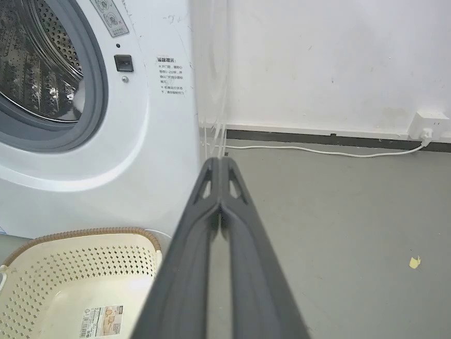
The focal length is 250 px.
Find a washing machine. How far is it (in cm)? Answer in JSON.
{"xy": [48, 71], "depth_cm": 63.1}
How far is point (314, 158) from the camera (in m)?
0.90
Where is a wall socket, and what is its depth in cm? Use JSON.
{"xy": [434, 120], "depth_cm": 81.4}
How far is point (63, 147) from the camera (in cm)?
44.3
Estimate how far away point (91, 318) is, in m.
0.51
